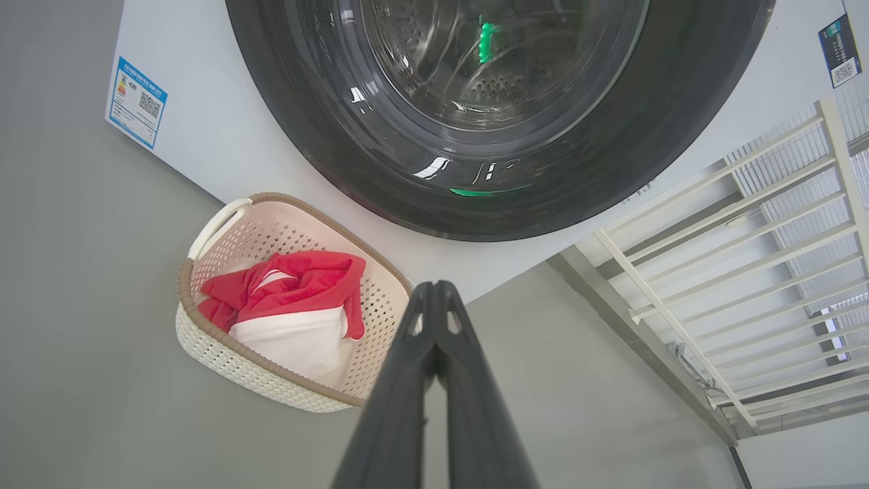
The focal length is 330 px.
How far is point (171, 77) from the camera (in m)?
0.39
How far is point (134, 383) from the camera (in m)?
0.36
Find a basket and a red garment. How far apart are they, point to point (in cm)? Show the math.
Basket: pixel (267, 225), depth ≈ 47.5 cm
Red garment: pixel (318, 287), depth ≈ 43.3 cm
Gap across the image ≈ 12.5 cm
Depth gap = 47.5 - 43.3 = 4.2 cm
Distance = √(gap across the image² + depth gap²) = √(12.5² + 4.2²) = 13.2 cm
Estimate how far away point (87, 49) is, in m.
0.46
